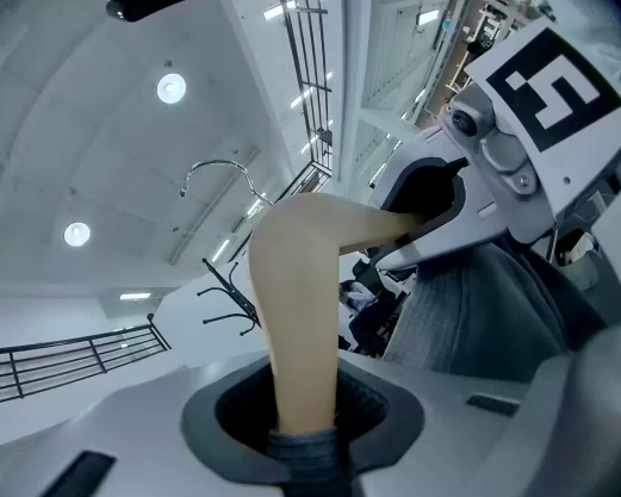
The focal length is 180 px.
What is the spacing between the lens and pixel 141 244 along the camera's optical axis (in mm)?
3916

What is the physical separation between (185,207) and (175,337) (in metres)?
3.659

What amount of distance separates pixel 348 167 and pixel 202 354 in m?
5.492

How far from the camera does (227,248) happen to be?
22.465ft

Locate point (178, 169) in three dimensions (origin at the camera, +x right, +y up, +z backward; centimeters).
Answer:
(-333.5, 209.2, -378.0)

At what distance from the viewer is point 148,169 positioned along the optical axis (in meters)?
3.096

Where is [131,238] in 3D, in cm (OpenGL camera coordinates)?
(-474.8, 35.3, -354.5)

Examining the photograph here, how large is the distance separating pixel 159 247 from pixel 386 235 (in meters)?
6.448

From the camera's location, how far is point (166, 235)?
4532 mm

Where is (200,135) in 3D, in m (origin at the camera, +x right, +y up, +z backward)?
(-2.672, 2.902, -3.687)

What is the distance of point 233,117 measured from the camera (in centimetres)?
400.2

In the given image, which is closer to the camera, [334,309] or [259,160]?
[334,309]

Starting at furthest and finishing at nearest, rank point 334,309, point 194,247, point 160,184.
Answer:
point 194,247 → point 160,184 → point 334,309

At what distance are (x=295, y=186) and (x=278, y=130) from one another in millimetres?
1962

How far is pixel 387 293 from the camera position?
227.9cm

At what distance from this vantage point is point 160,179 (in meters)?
3.498

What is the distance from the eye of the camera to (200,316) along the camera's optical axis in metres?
3.036

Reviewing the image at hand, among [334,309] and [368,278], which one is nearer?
[334,309]

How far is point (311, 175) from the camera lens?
5.021m

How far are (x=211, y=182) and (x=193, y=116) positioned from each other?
2058mm

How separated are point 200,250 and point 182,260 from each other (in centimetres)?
75.7

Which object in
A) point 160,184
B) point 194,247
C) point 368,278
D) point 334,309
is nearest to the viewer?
point 334,309

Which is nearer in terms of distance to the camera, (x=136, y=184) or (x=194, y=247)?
(x=136, y=184)
